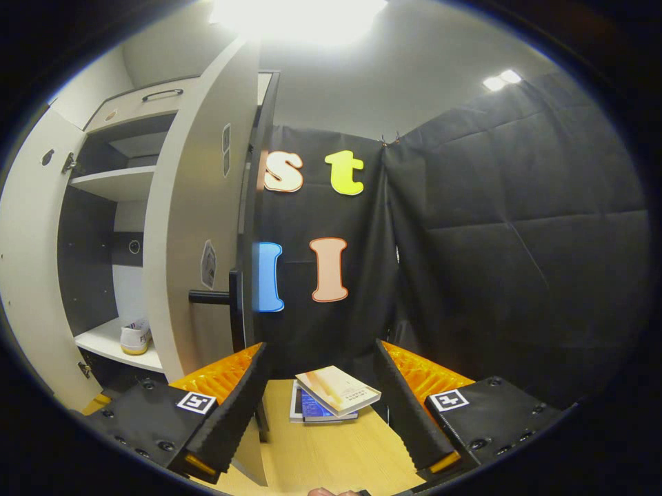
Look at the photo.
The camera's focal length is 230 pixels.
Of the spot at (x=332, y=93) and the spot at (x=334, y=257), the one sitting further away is the spot at (x=332, y=93).
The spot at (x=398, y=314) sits 90.3 cm from the camera.
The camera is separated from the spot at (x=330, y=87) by 106.6 cm.
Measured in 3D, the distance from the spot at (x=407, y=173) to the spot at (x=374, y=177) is 20.4 cm.
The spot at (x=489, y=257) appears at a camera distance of 53.0 cm.
